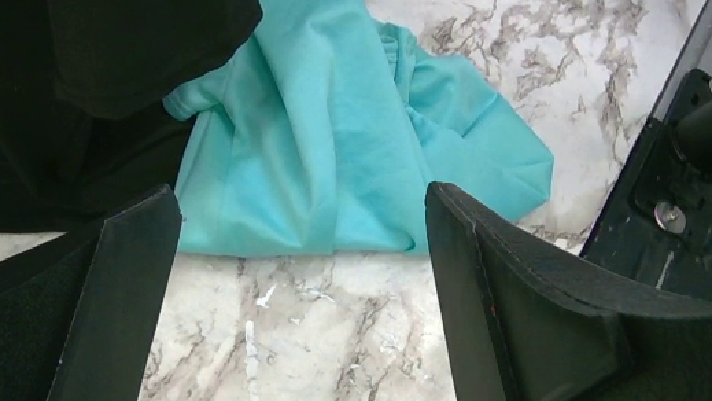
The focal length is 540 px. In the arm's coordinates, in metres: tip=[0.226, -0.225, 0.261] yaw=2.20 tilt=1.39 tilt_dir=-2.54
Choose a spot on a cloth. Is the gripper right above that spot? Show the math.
Cloth: pixel (329, 121)
Going straight down, the gripper lands at: (245, 333)
Gap right in the image ~ 0.044 m
Gap up in the image ~ 0.125 m
Image right, in the arm's axes = (cos(yaw), sin(yaw)) = (cos(2.20), sin(2.20)) = (-0.589, 0.808)
Image up, in the arm's axes = (-sin(yaw), cos(yaw)) = (-0.808, -0.589)
Move = gap right * image right + gap up * image up = 0.044 * (-0.589, 0.808) + 0.125 * (-0.808, -0.589) = (-0.127, -0.038) m
Target = tip + move = (0.226, -0.225) + (-0.127, -0.038) = (0.099, -0.263) m
Length of the move = sqrt((-0.127)**2 + (-0.038)**2) = 0.133 m
Lined up (within 0.02 m)? 0.133 >= 0.02, so no
